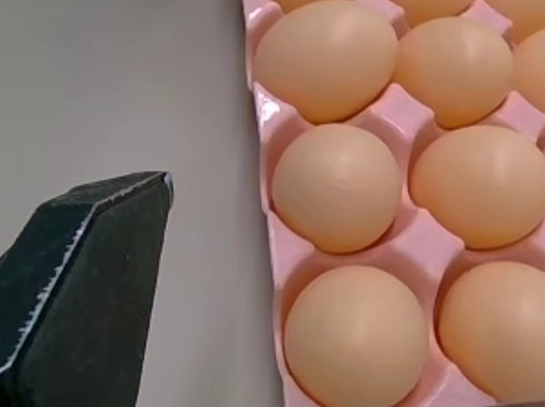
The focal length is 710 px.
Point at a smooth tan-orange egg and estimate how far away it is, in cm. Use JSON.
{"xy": [453, 67], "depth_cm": 23.5}
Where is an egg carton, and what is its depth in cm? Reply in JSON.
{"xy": [417, 249], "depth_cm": 20.7}
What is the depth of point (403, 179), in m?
0.226
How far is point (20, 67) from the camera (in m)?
0.244
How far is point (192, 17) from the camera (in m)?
0.279
